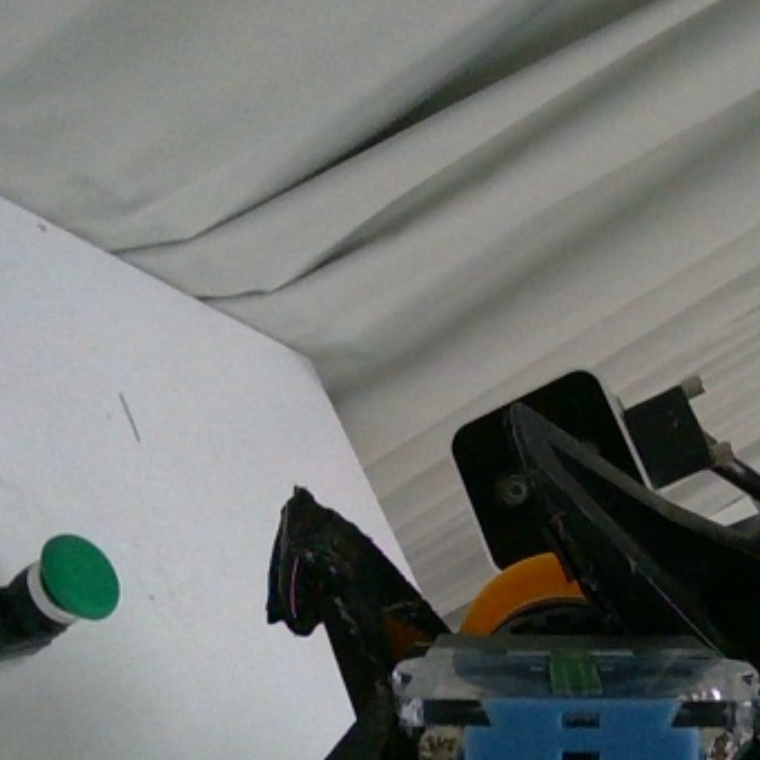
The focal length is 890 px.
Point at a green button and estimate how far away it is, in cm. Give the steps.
Position in the image: (76, 571)
Opposite edges: (46, 544), (112, 610)
Apparent size = sqrt((112 - 46)^2 + (610 - 544)^2) = 93 px
Real size: about 3.7 cm
Distance from the camera = focal length * real size / apparent size = 890 * 3.7 / 93 = 35.4 cm
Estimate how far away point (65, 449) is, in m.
0.511
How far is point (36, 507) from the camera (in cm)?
46.5
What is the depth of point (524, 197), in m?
0.789
